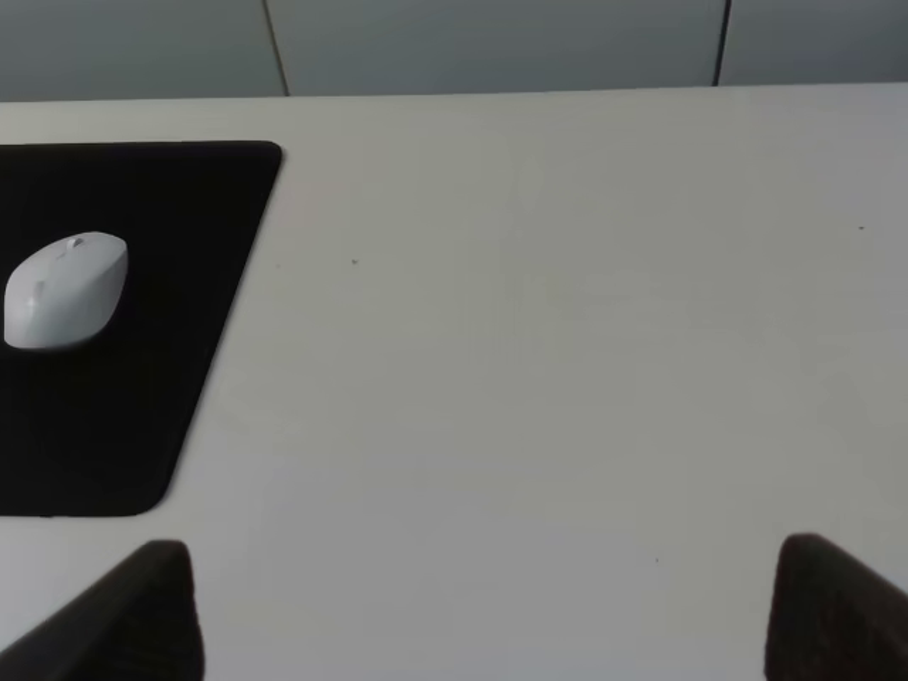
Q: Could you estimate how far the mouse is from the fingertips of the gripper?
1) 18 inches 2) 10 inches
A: 1
